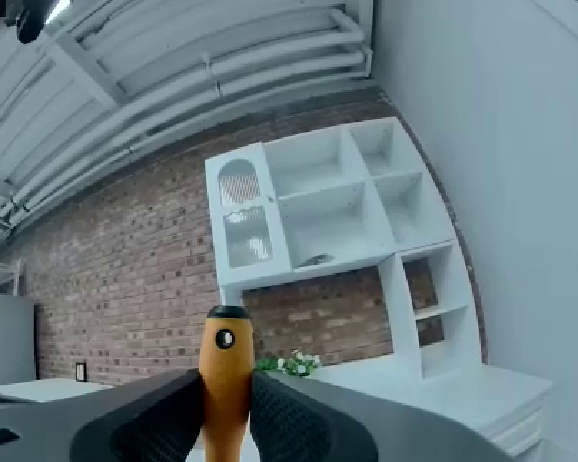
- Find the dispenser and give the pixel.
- No dispenser in view.
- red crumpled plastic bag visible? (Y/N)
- N.
- Depth reading at the orange-handled screwdriver (inches)? No need to be exact.
- 3in.
- Find the depth of the spot at (x=57, y=113). Report lengths in inches. No need to be exact.
- 45in.
